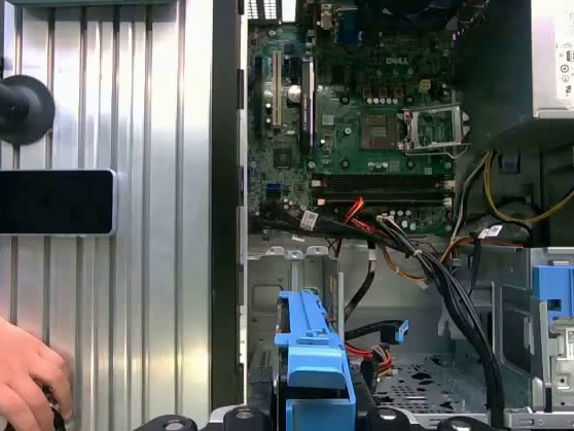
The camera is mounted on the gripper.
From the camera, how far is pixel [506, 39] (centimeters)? ~37.7cm
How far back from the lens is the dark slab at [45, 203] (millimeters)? ~476mm
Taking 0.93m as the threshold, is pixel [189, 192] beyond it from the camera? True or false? false
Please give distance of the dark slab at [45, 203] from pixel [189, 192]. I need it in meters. ~0.171m
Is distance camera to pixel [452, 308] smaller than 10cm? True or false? false
